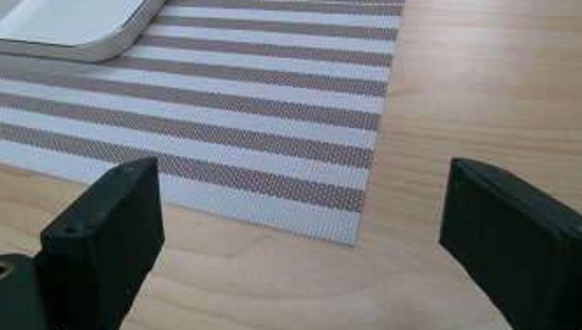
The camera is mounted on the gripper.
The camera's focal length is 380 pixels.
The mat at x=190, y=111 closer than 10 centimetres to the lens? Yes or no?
no
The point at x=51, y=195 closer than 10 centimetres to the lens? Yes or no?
no
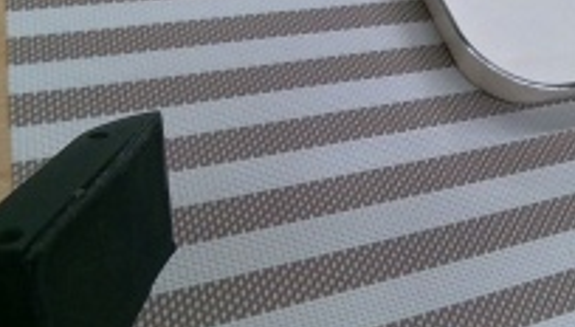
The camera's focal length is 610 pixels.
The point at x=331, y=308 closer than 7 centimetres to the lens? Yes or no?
no
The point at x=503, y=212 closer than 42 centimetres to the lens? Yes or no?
yes
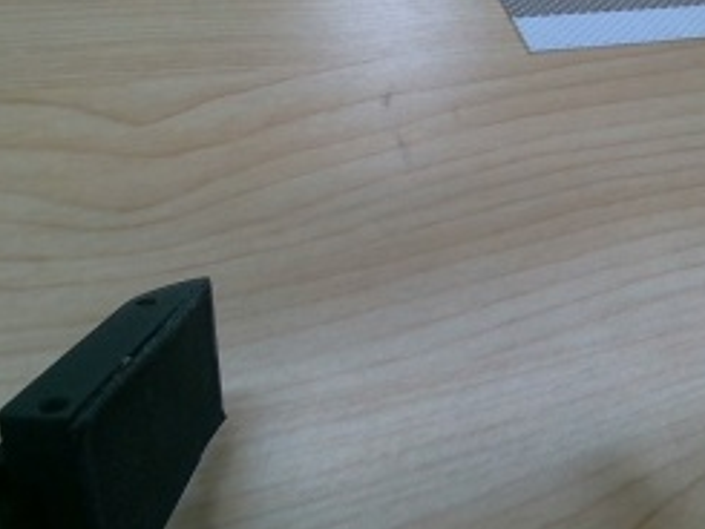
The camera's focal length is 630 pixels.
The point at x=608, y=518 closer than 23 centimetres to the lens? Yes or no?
yes
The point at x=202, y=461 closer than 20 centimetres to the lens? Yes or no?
yes
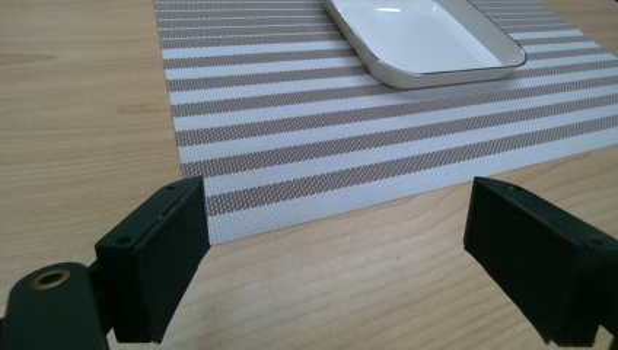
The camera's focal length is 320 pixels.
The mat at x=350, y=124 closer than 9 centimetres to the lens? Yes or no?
no
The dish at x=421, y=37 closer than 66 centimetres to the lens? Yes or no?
yes
